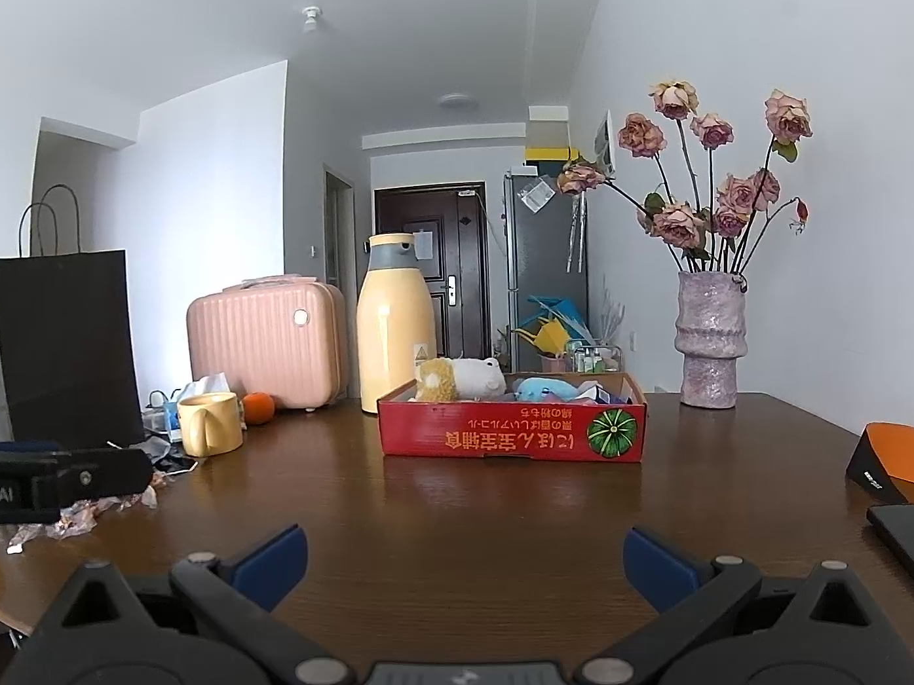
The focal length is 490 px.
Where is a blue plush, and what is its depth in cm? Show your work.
Location: (536, 388)
Edge pixels: (515, 389), (578, 389)
Size in the image = 578 - 515 = 63 px
Physical size ~ 8.8 cm
Depth = focal length * physical size / size in the image = 490 * 8.8 / 63 = 68.4 cm
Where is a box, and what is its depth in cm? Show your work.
Location: (453, 430)
Edge pixels: (379, 417), (645, 417)
Size in the image = 645 - 379 = 266 px
Physical size ~ 32.5 cm
Depth = focal length * physical size / size in the image = 490 * 32.5 / 266 = 59.9 cm
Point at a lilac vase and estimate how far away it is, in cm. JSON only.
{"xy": [711, 321], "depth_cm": 75.4}
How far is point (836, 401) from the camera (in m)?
0.67
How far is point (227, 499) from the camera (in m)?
0.48
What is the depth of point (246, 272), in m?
2.92
